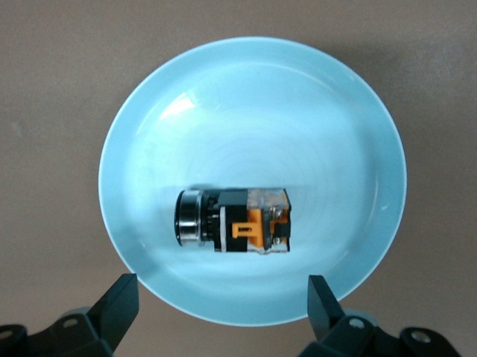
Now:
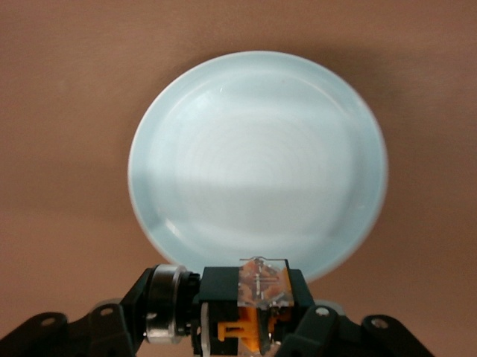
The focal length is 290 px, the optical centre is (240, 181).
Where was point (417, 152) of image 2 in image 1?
[442, 127]
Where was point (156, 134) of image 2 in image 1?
[125, 162]
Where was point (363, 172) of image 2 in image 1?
[379, 164]
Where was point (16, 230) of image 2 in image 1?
out of view
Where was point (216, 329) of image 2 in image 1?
moved
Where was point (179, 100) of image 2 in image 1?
[143, 119]
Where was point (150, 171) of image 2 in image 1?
[128, 206]
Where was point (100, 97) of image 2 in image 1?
[60, 132]
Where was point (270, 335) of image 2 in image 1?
moved
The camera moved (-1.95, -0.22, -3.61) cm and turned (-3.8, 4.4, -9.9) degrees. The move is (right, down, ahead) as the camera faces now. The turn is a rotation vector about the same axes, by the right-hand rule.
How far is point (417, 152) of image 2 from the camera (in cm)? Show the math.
Same point in image 1: (442, 127)
Lens distortion: small
Without the rotation = (442, 127) rotated by (3.8, -4.4, 9.9) degrees = (420, 143)
Shift in y = 143 - 152 = -9 px, too small to triangulate
Depth by eye ~ 22.0 cm
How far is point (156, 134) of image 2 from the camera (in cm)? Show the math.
Same point in image 1: (125, 162)
Lens distortion: small
Without the rotation = (125, 162) rotated by (3.8, -4.4, 9.9) degrees = (104, 119)
Shift in x = 104 - 156 = -52 px
Pixels from centre = 104 - 240 = -136 px
Depth = (focal length * move right - pixels from centre * move ahead) / shift = (290 * (-1.95) - (-136) * (-3.61)) / (-52) = (-565.5 - 490.96) / (-52) = -1056.46 / (-52) = 20.3 cm
